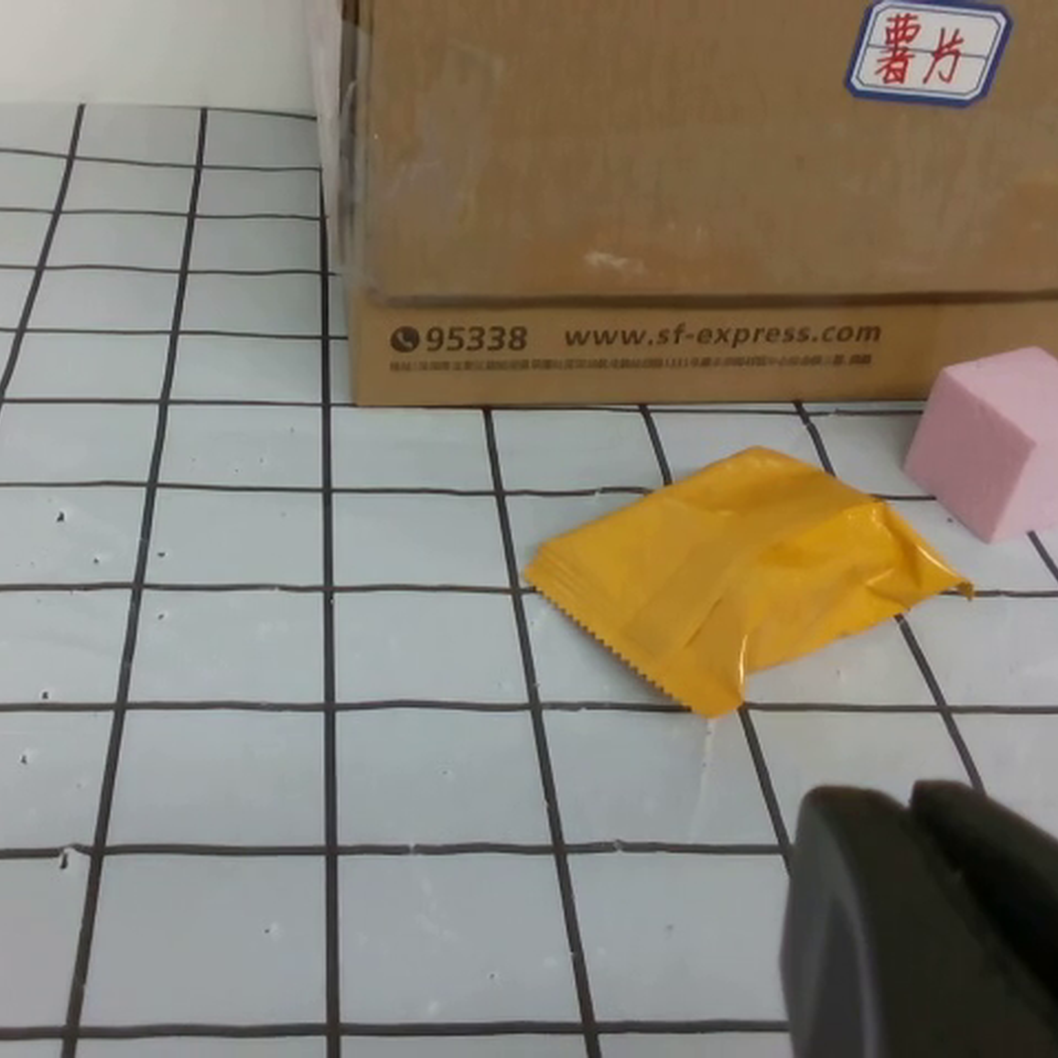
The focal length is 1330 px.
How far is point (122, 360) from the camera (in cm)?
41.0
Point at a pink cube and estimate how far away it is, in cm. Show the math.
Position in the image: (1006, 439)
Endpoints: (996, 355), (996, 541)
Size in the image = 541 − 355 = 186 px
Actual size ≈ 5.1 cm
Distance from the camera = focal length × actual size ÷ size in the image = 1330 × 5.1 ÷ 186 = 36.5 cm
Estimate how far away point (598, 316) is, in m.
0.375
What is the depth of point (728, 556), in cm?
32.9
